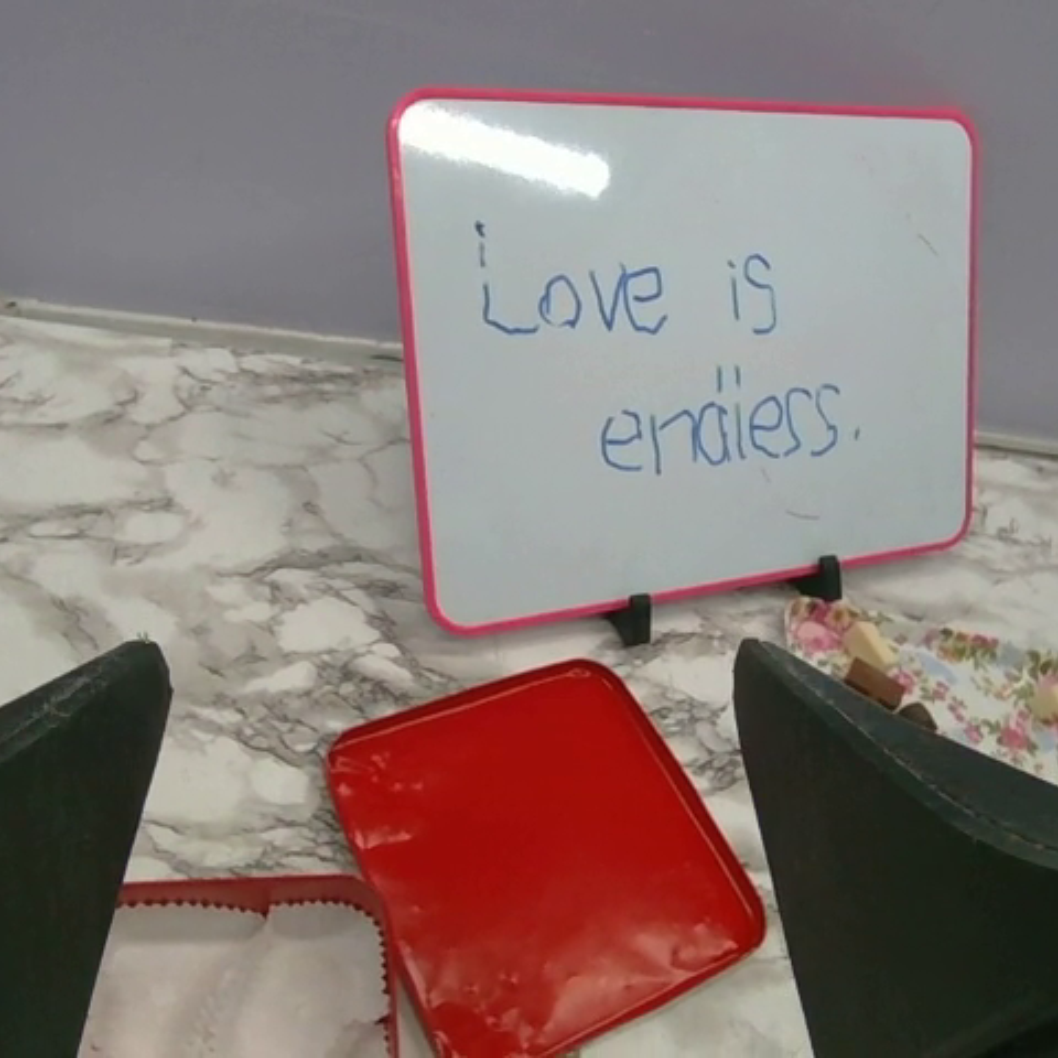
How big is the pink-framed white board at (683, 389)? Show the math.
Physical span ≈ 29.6 cm
Edge pixels: (683, 100), (683, 594)
Span in pixels = 594 - 100 = 494 px
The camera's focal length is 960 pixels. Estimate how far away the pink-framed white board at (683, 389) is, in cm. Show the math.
Depth = focal length * physical span / span in pixels = 960 * 29.6 / 494 = 57.5 cm
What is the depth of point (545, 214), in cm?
53.6
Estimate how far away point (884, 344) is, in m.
0.640
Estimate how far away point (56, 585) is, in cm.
53.8
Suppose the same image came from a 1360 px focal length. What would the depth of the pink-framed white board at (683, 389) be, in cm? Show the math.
Depth = focal length * physical span / span in pixels = 1360 * 29.6 / 494 = 81.5 cm
